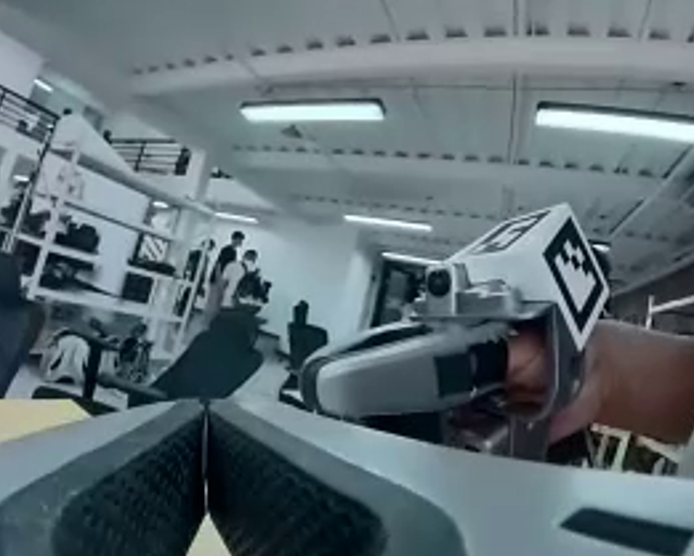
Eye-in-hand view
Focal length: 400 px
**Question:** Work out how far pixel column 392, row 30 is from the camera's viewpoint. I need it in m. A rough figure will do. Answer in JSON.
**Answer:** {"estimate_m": 2.32}

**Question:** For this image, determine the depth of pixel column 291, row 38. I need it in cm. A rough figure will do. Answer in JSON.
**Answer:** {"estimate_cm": 250}

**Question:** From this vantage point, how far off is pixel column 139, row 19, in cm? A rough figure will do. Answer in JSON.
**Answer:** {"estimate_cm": 231}

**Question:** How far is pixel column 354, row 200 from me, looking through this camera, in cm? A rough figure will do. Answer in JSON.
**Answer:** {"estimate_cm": 497}

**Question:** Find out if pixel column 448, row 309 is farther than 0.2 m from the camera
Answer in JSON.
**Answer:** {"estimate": true}

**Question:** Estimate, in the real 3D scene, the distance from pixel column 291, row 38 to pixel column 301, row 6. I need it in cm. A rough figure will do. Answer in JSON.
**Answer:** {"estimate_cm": 37}

